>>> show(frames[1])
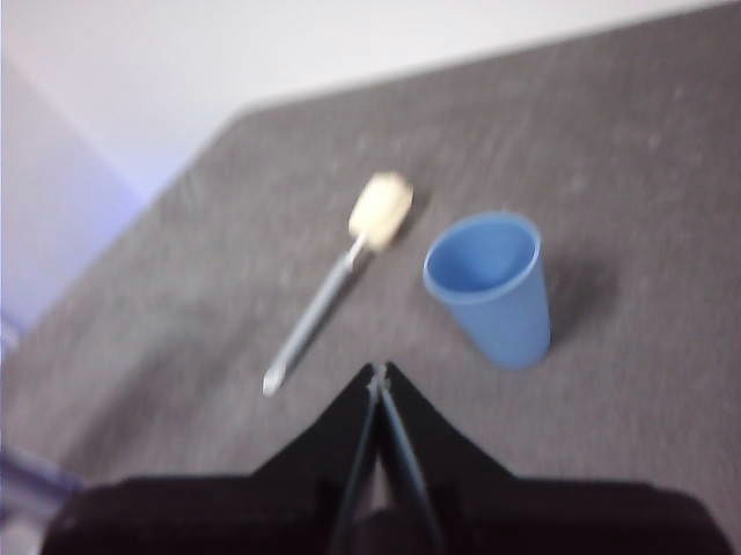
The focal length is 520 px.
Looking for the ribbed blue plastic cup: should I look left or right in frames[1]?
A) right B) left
A
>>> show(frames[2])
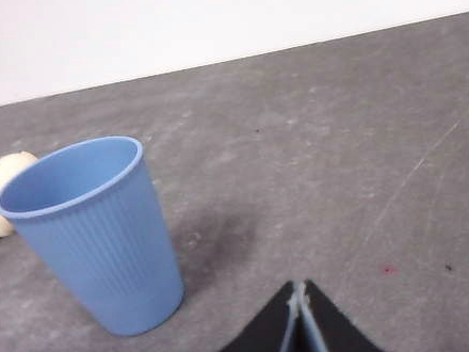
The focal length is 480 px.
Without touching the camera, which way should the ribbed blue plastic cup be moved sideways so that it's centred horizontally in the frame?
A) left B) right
B
